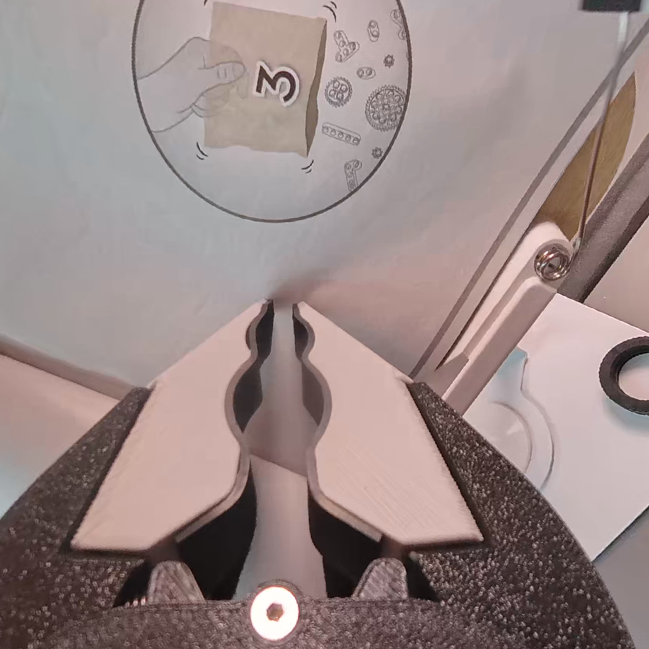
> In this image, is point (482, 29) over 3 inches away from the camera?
Yes
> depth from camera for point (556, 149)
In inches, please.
About 5.6 inches
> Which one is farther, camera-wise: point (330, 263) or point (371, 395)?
Point (330, 263)
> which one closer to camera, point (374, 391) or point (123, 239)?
Point (374, 391)
